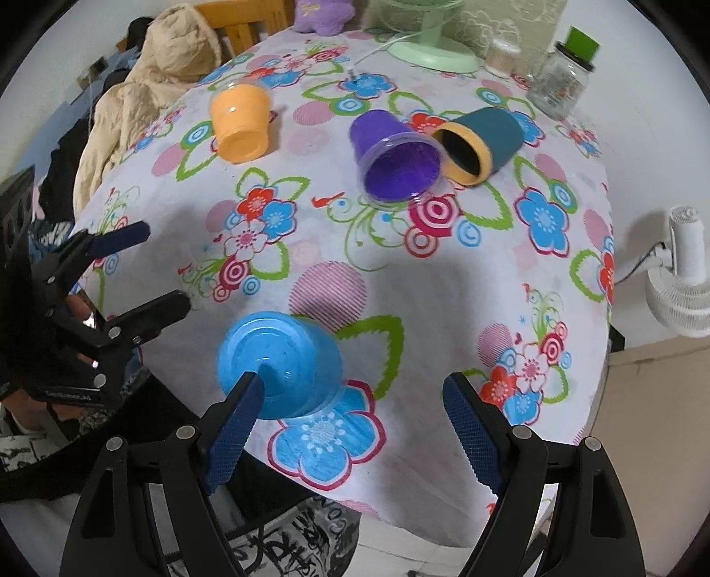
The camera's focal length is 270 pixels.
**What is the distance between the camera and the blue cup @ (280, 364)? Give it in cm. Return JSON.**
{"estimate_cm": 12.2}

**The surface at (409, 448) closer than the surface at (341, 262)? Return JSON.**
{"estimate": true}

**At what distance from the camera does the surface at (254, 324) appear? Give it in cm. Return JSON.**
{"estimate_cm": 12.7}

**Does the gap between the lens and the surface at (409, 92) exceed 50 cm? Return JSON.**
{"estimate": false}

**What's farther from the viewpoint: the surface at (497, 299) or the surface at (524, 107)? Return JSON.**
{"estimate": "surface at (524, 107)"}

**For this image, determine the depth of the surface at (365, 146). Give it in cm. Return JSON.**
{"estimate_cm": 18.3}

